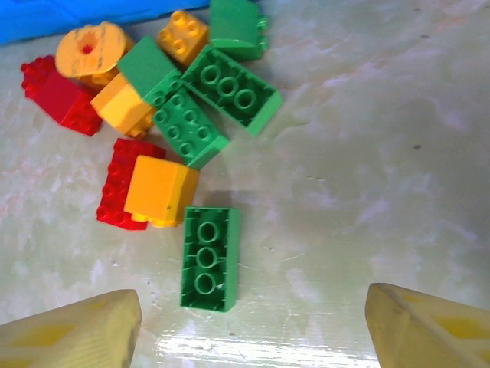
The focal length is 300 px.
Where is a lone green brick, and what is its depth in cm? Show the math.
Pixel: (208, 258)
Endpoints: (207, 310), (213, 207)
Size in pixels = √((213 - 207)² + (310 - 207)²) = 103 px
Physical size ≈ 6.3 cm
Depth = focal length × physical size / size in pixels = 300 × 6.3 / 103 = 18.3 cm
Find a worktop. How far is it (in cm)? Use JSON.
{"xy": [383, 153], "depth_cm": 18.6}
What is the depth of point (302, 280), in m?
0.190
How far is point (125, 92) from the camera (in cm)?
21.0
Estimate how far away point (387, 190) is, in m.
0.183
